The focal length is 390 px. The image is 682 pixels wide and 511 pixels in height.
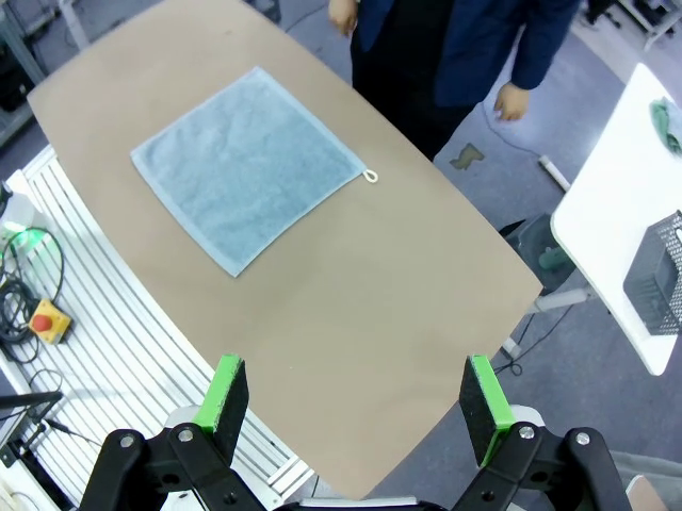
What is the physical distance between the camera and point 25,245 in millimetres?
713

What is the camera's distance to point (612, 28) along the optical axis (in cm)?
260.4

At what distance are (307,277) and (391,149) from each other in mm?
325

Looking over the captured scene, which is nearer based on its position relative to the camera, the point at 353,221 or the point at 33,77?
the point at 353,221

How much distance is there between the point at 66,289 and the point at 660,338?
1.562m

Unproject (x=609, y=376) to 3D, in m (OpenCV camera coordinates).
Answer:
(1.484, 0.628, 1.727)

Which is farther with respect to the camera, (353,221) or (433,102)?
(433,102)

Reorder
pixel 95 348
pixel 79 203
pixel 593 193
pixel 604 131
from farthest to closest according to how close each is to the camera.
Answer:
pixel 604 131 → pixel 593 193 → pixel 79 203 → pixel 95 348

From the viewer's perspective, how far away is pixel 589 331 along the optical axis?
1.764 meters

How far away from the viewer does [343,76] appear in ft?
6.138

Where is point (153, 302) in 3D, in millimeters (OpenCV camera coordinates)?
(-404, 85, 763)

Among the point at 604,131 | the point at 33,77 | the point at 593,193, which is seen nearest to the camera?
the point at 593,193

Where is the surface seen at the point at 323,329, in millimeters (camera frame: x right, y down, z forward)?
(-33, 116, 675)

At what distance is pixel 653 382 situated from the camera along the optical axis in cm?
177.9

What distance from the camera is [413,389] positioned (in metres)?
0.676

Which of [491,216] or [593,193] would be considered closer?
[593,193]

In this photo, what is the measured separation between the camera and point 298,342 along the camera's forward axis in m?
0.663

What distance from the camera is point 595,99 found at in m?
2.224

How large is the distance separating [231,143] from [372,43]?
17.13 inches

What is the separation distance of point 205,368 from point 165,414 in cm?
13.7

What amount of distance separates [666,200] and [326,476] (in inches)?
51.35

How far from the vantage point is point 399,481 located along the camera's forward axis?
1452 millimetres

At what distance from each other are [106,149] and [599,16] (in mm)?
4242
